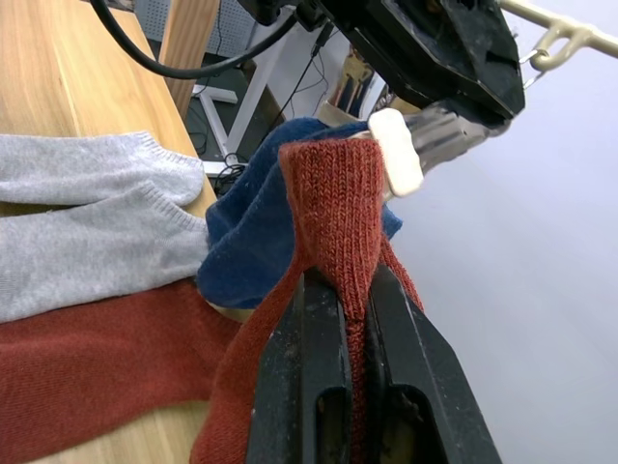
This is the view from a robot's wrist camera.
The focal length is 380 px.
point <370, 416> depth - 6.4 cm.
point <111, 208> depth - 28.3 cm.
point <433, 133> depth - 10.2 cm.
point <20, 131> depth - 30.3 cm.
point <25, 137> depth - 28.9 cm.
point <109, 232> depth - 27.5 cm.
